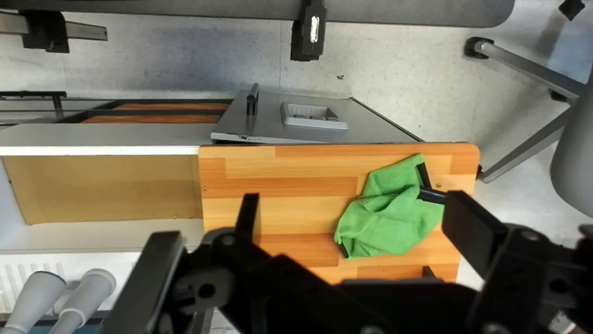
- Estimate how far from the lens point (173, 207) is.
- Estimated at 58.8 centimetres.
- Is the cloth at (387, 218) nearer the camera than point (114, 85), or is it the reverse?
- That's the cloth at (387, 218).
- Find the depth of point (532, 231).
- 11.6 centimetres or so.
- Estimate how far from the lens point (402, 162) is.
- 48.6 centimetres from the camera.
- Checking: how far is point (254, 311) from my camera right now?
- I'd say 9.5 centimetres.
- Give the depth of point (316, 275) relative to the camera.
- That's 9.0 centimetres.
